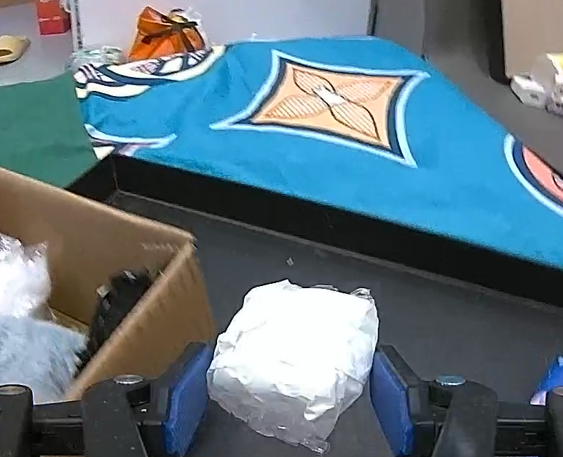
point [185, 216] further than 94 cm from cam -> No
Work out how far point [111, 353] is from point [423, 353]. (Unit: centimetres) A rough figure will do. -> 18
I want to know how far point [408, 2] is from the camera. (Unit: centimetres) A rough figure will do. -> 145
